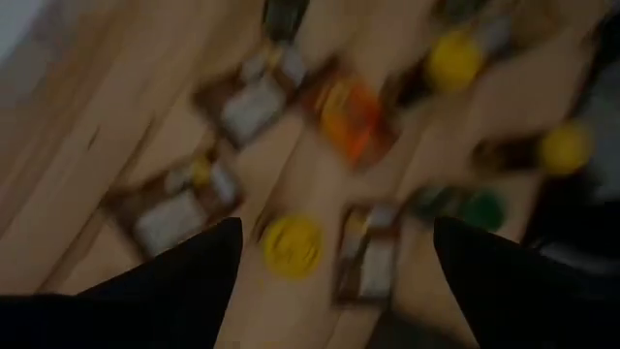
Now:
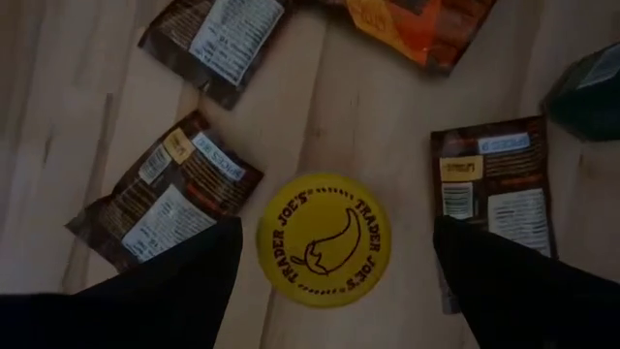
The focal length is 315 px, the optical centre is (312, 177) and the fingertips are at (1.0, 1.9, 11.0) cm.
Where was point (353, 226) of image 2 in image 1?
[306, 247]
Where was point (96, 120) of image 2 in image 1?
[138, 134]
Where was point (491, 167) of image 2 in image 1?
[372, 228]
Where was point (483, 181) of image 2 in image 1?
[366, 235]
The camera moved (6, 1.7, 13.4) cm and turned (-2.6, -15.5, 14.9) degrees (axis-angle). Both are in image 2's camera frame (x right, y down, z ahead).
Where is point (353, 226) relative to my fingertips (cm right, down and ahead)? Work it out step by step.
In image 1: (306, 247)
Lens distortion: small
Without the rotation = (306, 247) rotated by (2.6, 15.5, -14.9) degrees = (409, 223)
Parallax in x = 409 − 353 = 56 px
Pixels from centre = 409 − 312 = 97 px
Depth = (focal length × move right − pixels from centre × move ahead) / parallax = (315 × 6 − 97 × 13.4) / 56 = (1890 − 1299.8) / 56 = 590.2 / 56 = 10.5 cm
Right of the camera = (x − centre x) × depth / focal length = (353 − 312) × 10.5 / 315 = 1.4 cm
Down from the camera = (y − centre y) × depth / focal length = (226 − 177) × 10.5 / 315 = 1.6 cm
Offset = (right, down, depth) − fingertips = (1.4, 1.6, 10.5) − (1.0, 1.9, 11.0) = (0.4, -0.3, -0.5) cm
Between the fingers? yes
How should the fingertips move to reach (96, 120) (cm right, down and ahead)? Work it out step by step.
In image 1: (138, 134)
Lens distortion: small
Without the rotation = (138, 134) rotated by (2.6, 15.5, -14.9) degrees = (229, 156)
Parallax in x = 229 − 96 = 133 px
Pixels from centre = 229 − 312 = -83 px
Depth = (focal length × move right − pixels from centre × move ahead) / parallax = (315 × 6 − (-83) × 13.4) / 133 = (1890 − (-1112.2)) / 133 = 3002.2 / 133 = 22.6 cm
Right of the camera ≈ -15.7 cm
Down from the camera ≈ -4.1 cm
Offset = (right, down, depth) − fingertips = (-15.7, -4.1, 22.6) − (1.0, 1.9, 11.0) = (-16.7, -6.0, 11.6) cm
Between the fingers? no
